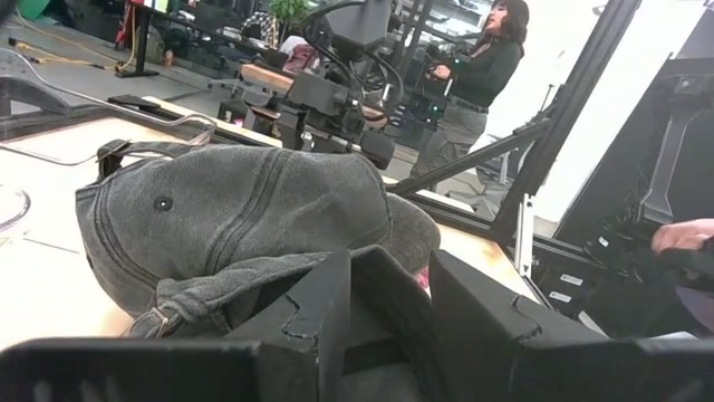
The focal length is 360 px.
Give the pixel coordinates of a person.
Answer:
(474, 67)

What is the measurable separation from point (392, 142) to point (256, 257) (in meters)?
0.274

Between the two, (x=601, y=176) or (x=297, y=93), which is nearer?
(x=297, y=93)

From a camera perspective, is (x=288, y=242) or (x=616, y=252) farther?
(x=616, y=252)

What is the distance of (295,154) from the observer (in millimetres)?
199

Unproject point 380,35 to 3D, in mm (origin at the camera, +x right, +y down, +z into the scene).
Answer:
(23, -176, 375)

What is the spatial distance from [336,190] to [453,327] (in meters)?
0.119

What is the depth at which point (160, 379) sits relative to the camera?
36 mm

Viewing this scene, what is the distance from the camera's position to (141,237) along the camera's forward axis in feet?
0.591

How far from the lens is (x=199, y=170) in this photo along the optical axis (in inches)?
7.37

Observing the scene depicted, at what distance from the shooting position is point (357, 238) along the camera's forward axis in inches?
7.89

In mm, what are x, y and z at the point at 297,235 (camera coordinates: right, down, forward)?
(-32, 16, 186)

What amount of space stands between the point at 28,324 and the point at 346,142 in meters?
0.309

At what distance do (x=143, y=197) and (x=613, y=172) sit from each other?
317.2 centimetres

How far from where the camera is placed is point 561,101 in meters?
0.591

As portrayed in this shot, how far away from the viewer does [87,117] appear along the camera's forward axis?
54.6cm

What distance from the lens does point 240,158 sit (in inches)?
7.60

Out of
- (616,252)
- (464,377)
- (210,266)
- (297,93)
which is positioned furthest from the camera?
(616,252)
